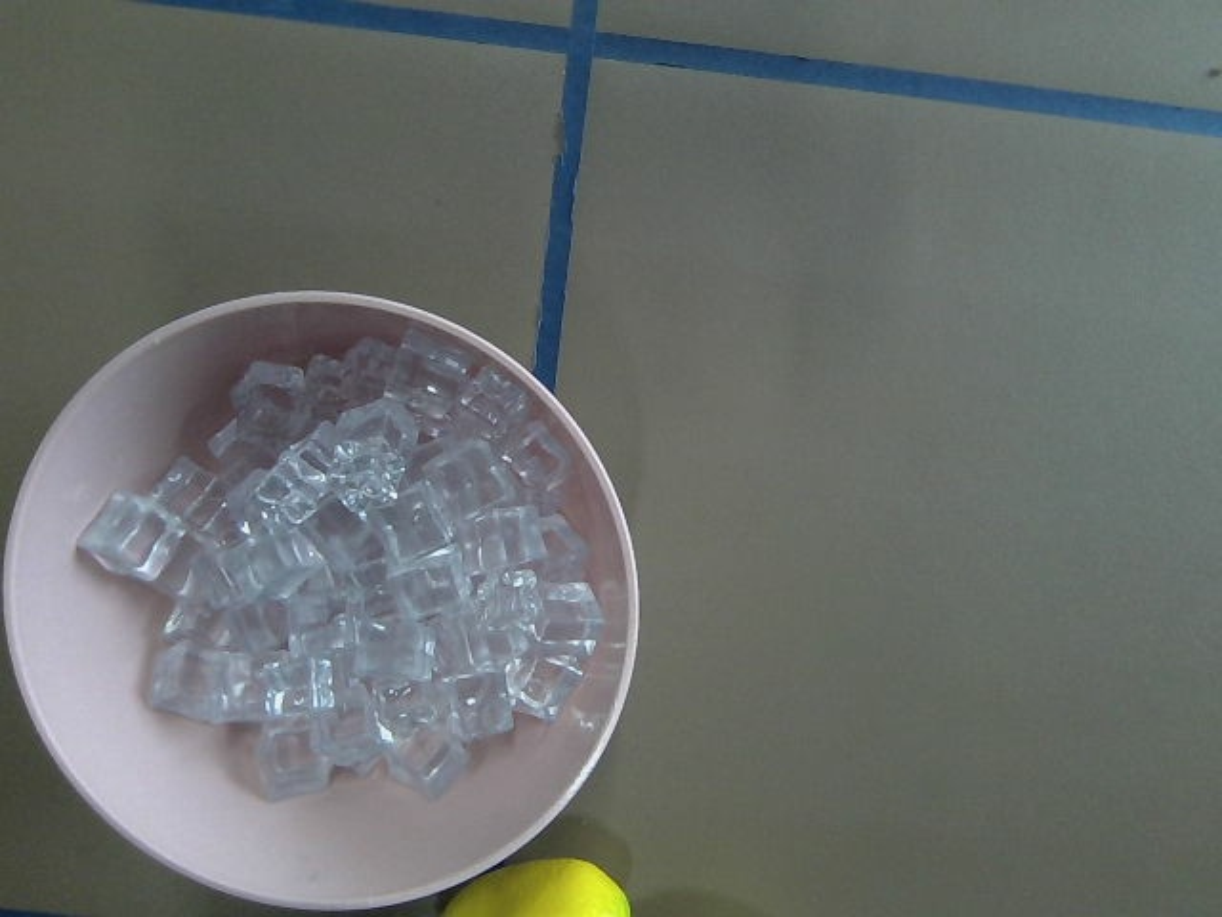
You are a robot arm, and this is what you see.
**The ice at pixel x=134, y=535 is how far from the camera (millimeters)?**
It's about 313 mm away.

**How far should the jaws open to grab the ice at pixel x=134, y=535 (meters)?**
I'd say 0.028 m.

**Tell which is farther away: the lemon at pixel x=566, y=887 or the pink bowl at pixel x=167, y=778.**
It's the lemon.

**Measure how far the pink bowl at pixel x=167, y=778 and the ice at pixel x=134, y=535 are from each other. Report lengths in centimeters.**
8.7 cm or so.

